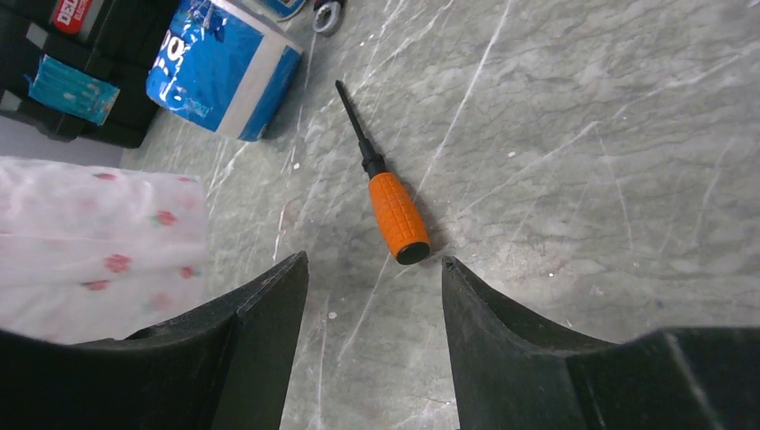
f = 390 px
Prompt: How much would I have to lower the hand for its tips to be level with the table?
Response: The tips are 100 mm up.

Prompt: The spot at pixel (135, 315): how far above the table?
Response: It's 136 mm up.

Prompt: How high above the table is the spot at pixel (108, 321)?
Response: Its height is 146 mm.

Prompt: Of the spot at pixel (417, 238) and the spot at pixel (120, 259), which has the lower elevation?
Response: The spot at pixel (417, 238) is lower.

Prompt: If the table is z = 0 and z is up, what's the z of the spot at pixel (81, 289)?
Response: It's 159 mm up.

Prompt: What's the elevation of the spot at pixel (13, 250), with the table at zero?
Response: It's 184 mm up.

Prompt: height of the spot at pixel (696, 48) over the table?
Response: Its height is 0 mm.

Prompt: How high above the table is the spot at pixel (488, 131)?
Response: Its height is 0 mm.

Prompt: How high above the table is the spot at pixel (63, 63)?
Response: Its height is 130 mm.

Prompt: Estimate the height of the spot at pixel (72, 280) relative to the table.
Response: Its height is 163 mm.

